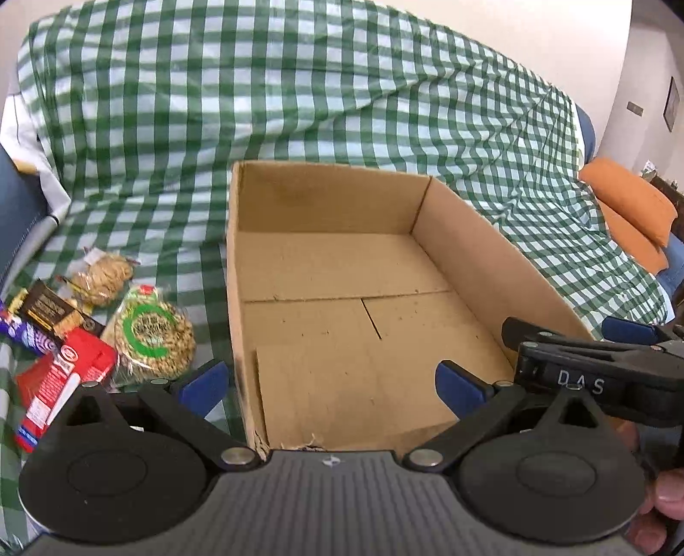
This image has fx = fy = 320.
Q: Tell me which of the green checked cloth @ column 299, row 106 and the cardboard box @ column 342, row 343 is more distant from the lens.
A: I think the green checked cloth.
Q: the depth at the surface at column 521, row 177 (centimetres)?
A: 84.7 centimetres.
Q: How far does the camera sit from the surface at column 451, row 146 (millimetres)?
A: Depth: 688 millimetres.
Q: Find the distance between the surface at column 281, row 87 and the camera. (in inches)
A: About 21.1 inches from the camera.
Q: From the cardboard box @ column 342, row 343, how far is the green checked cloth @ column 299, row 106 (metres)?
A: About 0.469 metres.
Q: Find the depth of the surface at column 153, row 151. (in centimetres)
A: Maybe 47.8 centimetres.
